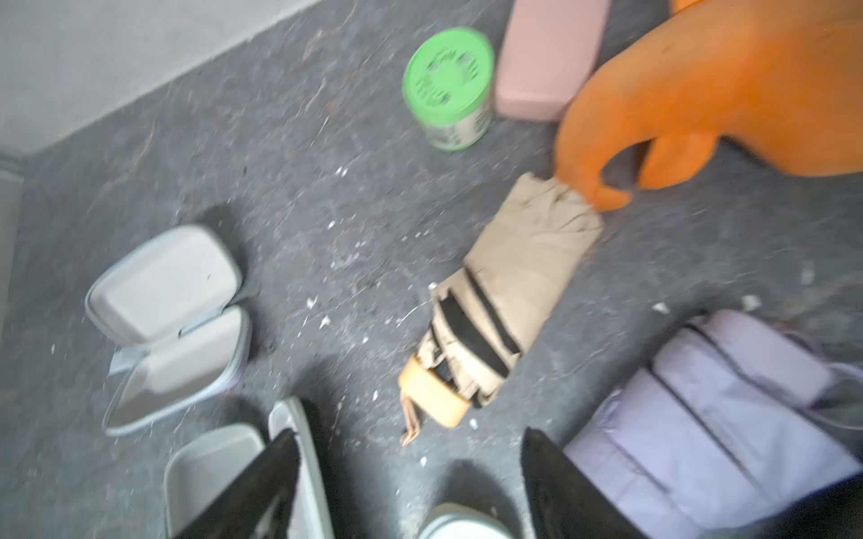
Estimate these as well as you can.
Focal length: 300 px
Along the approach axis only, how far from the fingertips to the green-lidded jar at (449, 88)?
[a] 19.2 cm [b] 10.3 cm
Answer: [a] 19.2 cm
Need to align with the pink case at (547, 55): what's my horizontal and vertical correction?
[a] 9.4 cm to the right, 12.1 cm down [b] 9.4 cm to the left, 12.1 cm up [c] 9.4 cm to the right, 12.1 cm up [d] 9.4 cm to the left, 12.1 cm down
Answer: [c] 9.4 cm to the right, 12.1 cm up
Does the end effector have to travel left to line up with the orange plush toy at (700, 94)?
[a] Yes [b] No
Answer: [b] No
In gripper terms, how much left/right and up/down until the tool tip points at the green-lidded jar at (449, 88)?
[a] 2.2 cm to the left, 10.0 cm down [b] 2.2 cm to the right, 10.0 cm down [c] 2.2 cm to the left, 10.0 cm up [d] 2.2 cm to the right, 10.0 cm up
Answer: [d] 2.2 cm to the right, 10.0 cm up
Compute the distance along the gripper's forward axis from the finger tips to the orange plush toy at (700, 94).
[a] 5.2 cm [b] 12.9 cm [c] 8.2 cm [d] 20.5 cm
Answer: [b] 12.9 cm
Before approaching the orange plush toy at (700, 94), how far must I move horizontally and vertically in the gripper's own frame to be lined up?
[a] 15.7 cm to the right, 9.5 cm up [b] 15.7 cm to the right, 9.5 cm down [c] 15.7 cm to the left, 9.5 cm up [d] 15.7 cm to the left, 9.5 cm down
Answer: [a] 15.7 cm to the right, 9.5 cm up
